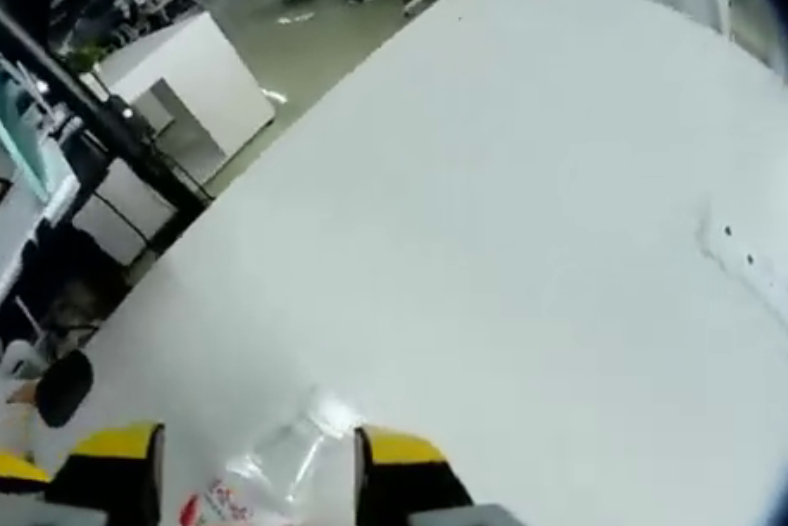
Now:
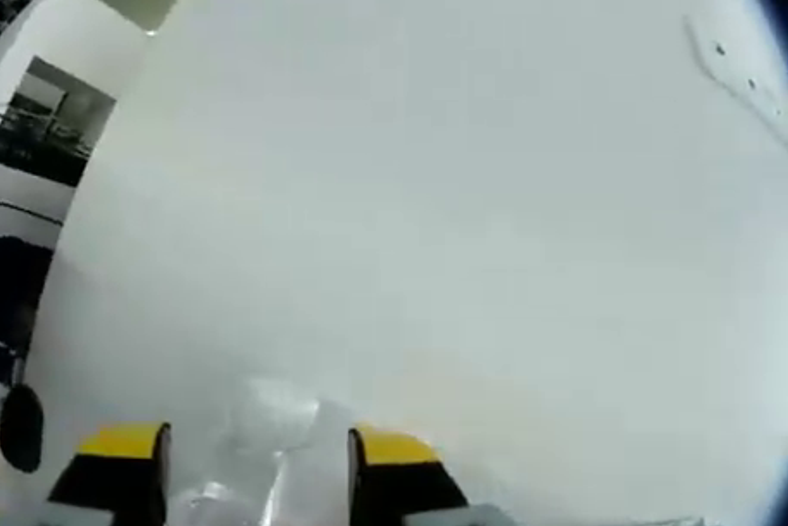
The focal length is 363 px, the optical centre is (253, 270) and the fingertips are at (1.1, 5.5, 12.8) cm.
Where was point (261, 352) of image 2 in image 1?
[311, 364]
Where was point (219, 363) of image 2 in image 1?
[268, 367]
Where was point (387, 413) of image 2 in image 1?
[397, 426]
